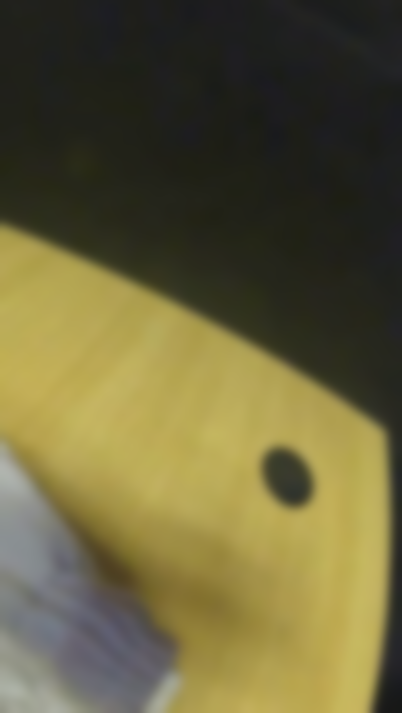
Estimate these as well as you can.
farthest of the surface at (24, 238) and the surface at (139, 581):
The surface at (24, 238).
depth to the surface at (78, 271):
15.6 inches.
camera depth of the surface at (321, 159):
11.5 inches.
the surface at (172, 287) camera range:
16.3 inches.
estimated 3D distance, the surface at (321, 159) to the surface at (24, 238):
13.9 inches.
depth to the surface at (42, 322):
12.6 inches.
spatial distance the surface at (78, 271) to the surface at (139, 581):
12.1 inches.
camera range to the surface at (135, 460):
10.6 inches.
